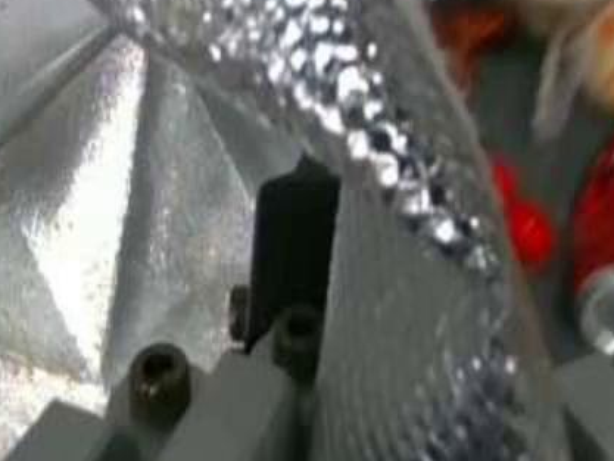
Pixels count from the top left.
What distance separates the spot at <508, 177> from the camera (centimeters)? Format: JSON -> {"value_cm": 47.5}
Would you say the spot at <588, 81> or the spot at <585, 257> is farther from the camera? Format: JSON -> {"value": "spot at <588, 81>"}
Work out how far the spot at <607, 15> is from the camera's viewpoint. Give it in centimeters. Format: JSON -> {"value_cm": 50.2}
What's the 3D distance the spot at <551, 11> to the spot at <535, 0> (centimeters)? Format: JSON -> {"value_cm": 1.3}
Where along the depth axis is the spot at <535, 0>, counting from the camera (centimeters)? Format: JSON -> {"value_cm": 52.1}
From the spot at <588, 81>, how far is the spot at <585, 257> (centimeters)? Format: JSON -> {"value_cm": 11.7}
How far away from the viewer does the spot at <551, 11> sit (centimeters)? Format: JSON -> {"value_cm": 51.8}
